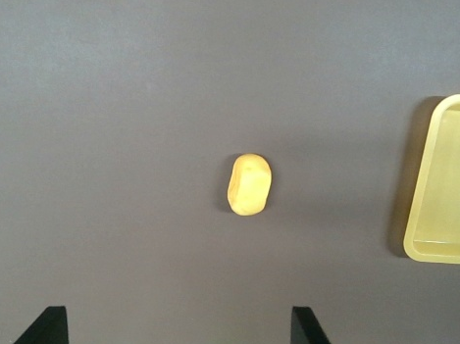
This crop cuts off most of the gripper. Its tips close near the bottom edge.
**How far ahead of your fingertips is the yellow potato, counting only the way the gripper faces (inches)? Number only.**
15.1

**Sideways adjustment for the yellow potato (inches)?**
right: 3.0

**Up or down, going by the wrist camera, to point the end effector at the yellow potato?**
up

